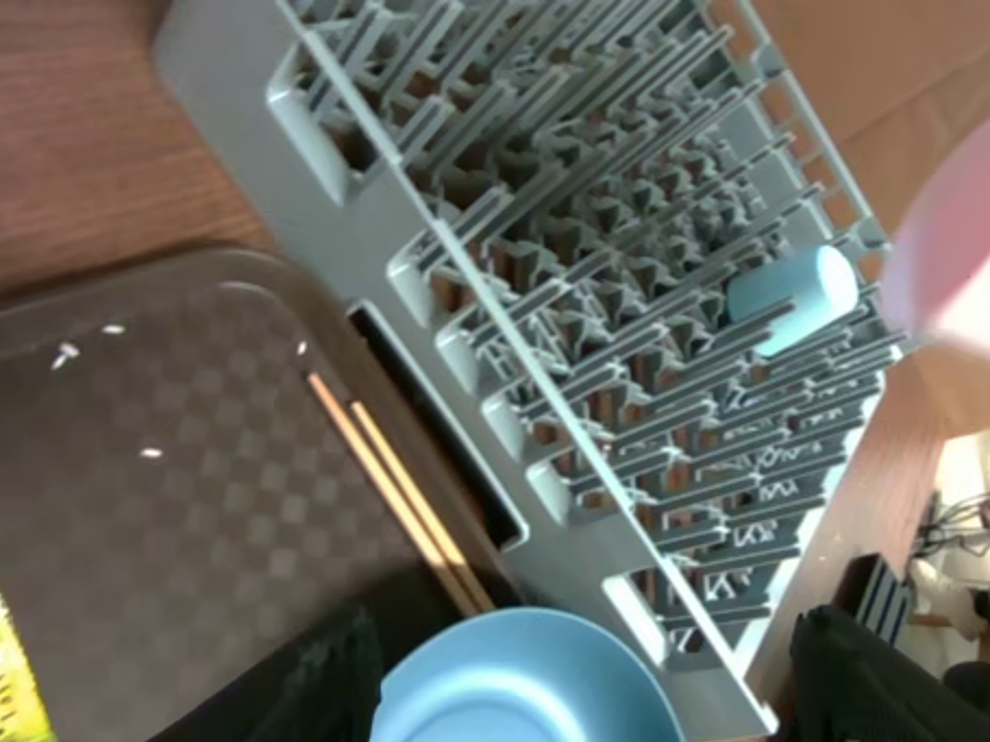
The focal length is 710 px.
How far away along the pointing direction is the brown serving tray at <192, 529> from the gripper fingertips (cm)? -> 16.8
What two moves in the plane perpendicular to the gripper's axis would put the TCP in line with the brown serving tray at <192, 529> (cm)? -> left by 16.7 and down by 10.9
